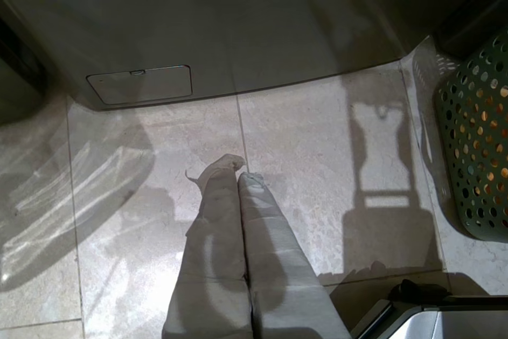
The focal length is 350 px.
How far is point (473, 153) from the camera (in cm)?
55.1
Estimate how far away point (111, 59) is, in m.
0.47
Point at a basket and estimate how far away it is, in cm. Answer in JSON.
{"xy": [495, 145], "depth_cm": 50.6}
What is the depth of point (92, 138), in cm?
63.9
